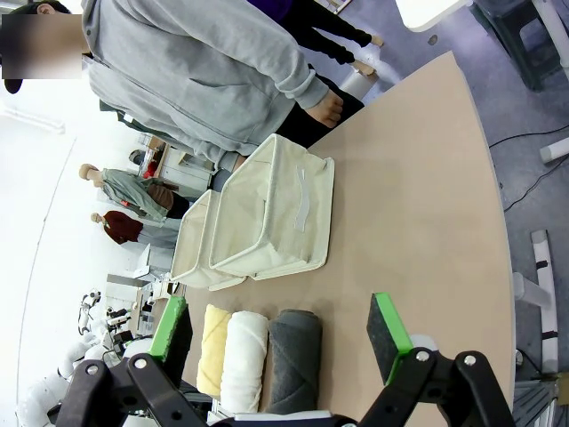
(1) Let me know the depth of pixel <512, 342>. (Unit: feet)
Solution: 0.8 ft
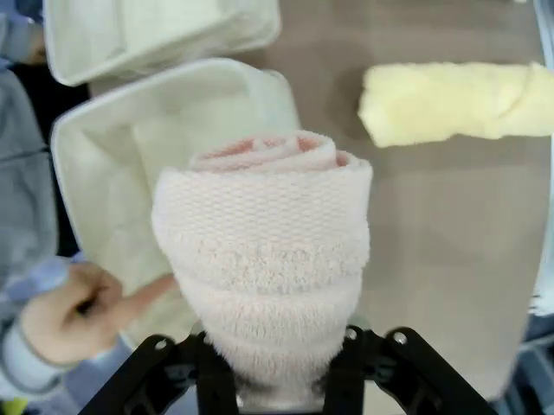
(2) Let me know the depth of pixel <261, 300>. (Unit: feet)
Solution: 0.3 ft
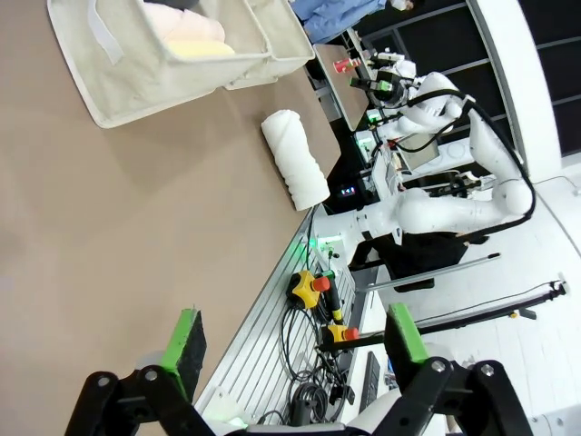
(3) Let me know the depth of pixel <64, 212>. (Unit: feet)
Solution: 0.9 ft
